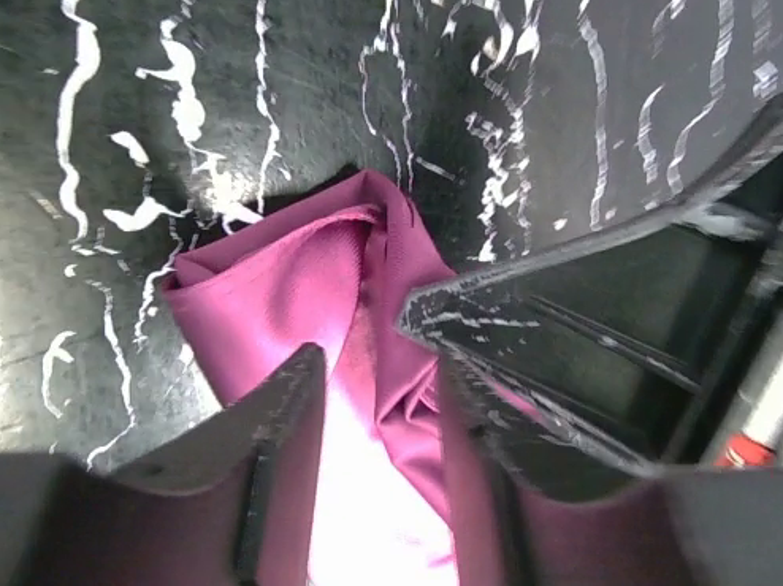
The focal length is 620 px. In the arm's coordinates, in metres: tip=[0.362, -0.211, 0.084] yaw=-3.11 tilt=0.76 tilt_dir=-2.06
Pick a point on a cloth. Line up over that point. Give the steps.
Cloth: at (324, 271)
Spot straight below the gripper: (317, 309)
Gap right in the image ≈ 0.003 m
Gap up in the image ≈ 0.011 m
Image right, in the arm's axes = (cos(yaw), sin(yaw)) = (cos(-3.11), sin(-3.11)) = (-1.000, -0.032)
Image up, in the arm's axes = (-sin(yaw), cos(yaw)) = (0.032, -1.000)
Move = gap right × image right + gap up × image up = 0.003 × (-1.000, -0.032) + 0.011 × (0.032, -1.000) = (-0.003, -0.011) m
Goal = tip + move = (0.362, -0.211) + (-0.003, -0.011) = (0.359, -0.222) m
Distance to move = √((-0.003)² + (-0.011)²) = 0.011 m
Lined up to begin with (within 0.02 m)? 0.011 < 0.02, so yes
